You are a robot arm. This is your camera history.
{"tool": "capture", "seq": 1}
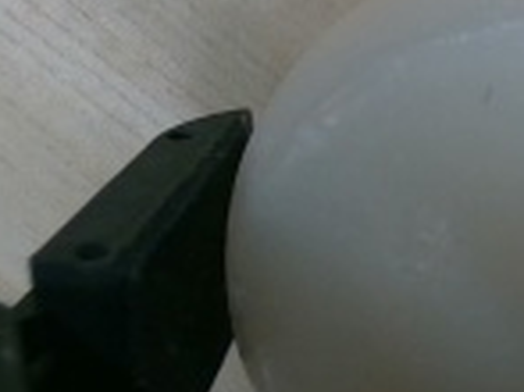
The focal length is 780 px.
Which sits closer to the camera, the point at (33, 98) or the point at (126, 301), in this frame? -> The point at (126, 301)
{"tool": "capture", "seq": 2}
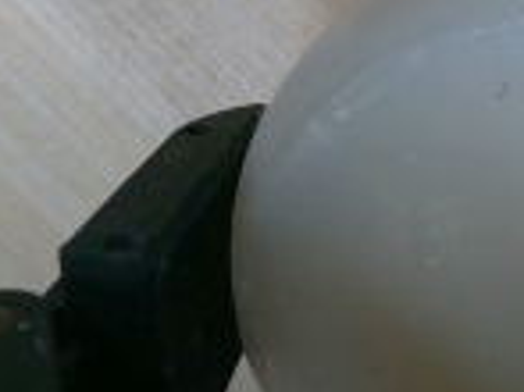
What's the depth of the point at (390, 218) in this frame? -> 72 millimetres
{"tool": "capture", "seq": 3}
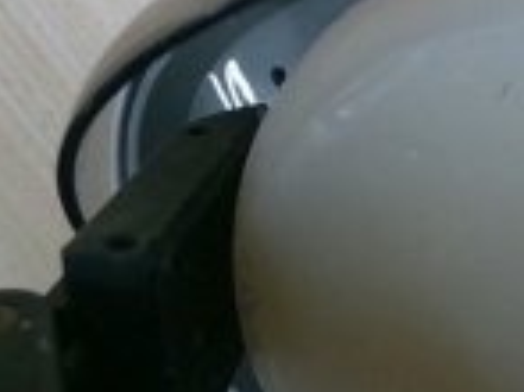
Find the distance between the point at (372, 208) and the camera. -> 73 millimetres
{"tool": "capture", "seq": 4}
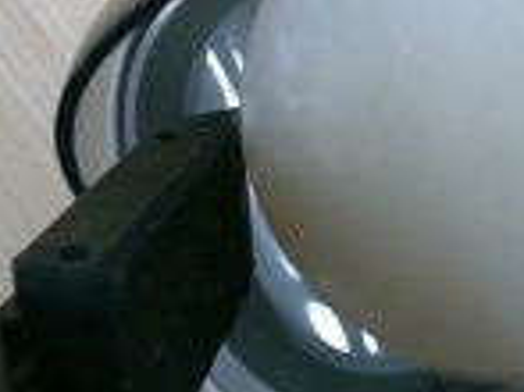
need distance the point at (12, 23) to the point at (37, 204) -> 38 millimetres
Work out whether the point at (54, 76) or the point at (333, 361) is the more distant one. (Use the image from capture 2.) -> The point at (54, 76)
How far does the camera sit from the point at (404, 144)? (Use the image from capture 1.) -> 69 millimetres
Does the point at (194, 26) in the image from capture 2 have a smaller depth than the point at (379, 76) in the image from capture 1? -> No
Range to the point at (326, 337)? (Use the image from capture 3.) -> 80 millimetres
